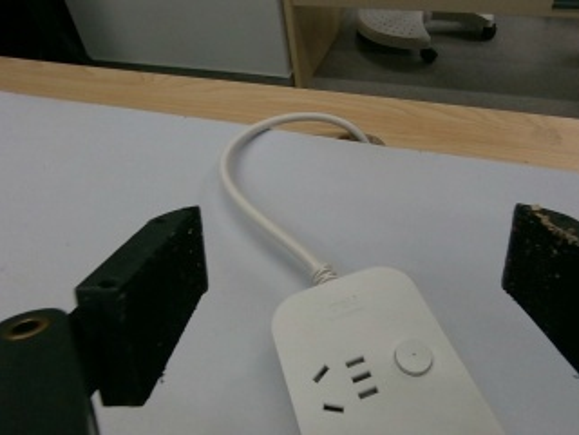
Pixel [520, 102] is how far from pixel [140, 205]? In centimeters, please.
Answer:
Best guess: 146.7 centimetres.
How far away from the viewer does pixel [71, 165] sit? In centimeters, please.
Answer:
32.4 centimetres.
From where this photo was taken, how far away is pixel [436, 207]? In centimeters, please.
Answer:
24.2 centimetres.
hey which is further back, pixel [140, 205] or pixel [507, 64]
Answer:
Pixel [507, 64] is the more distant one.
Tell me if pixel [520, 102] is farther away than pixel [37, 330]. Write 1 for yes and 0 for no.
Answer:
1
Pixel [522, 339]: more than 30 centimetres from the lens or not? Write 1 for yes and 0 for no.
Answer:
0
